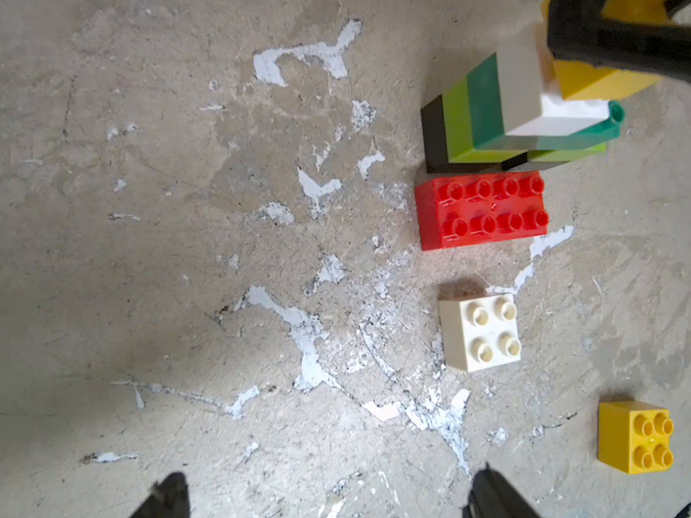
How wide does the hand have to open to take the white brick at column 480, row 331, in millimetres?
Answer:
37 millimetres
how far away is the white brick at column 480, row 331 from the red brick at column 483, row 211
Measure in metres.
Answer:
0.054 metres
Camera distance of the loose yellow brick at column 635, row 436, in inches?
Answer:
9.0 inches
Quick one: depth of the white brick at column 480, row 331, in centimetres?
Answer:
19.9 centimetres
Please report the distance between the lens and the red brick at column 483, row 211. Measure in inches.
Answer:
8.0 inches
